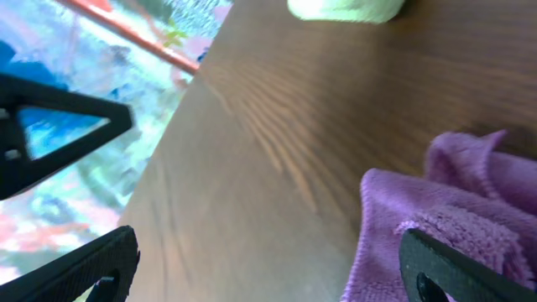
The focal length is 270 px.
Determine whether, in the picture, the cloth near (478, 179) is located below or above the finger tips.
above
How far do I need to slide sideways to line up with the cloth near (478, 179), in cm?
right: 9.8 cm
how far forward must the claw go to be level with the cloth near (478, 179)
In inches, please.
about 1.4 in
